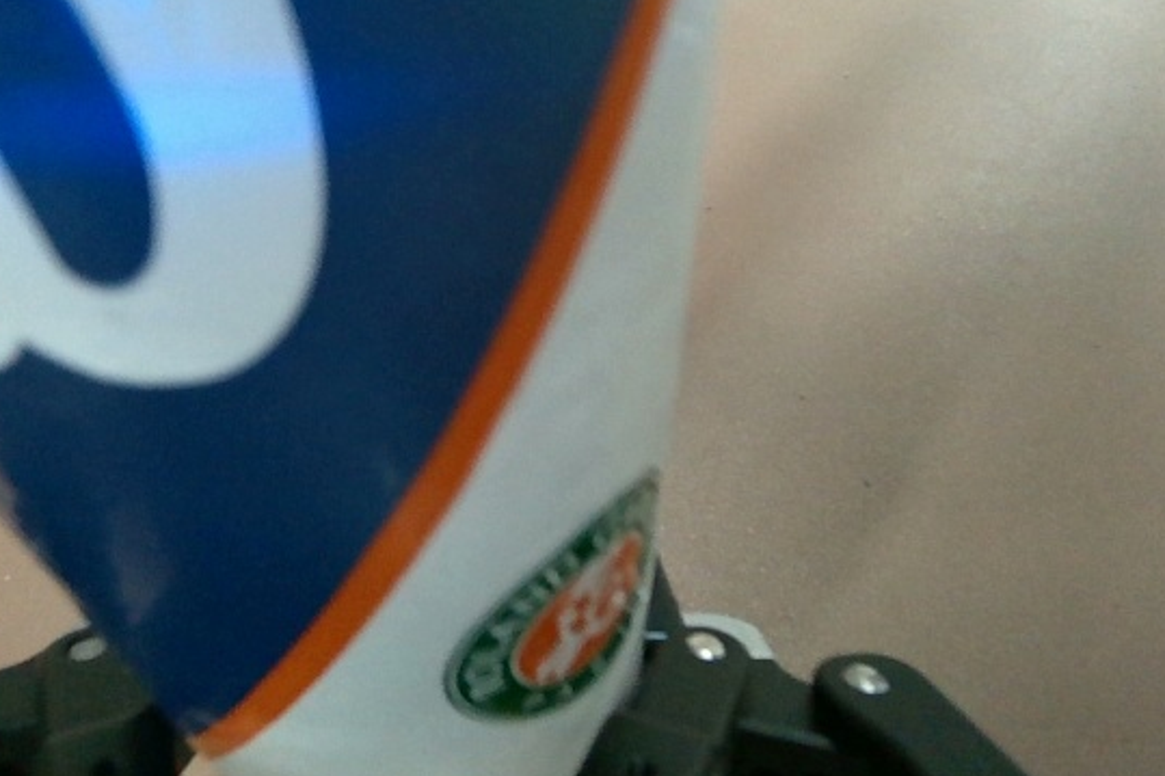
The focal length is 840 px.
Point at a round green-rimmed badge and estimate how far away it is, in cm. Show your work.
Position in the image: (556, 608)
Opposite edges: (469, 714), (651, 546)
Apparent span = √((651 − 469)² + (714 − 546)²) = 248 px
Real span ≈ 2.6 cm
Depth = focal length × real span / apparent span = 840 × 2.6 / 248 = 8.8 cm
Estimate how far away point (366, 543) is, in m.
0.07
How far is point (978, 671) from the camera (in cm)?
18.6
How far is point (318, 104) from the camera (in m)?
0.06
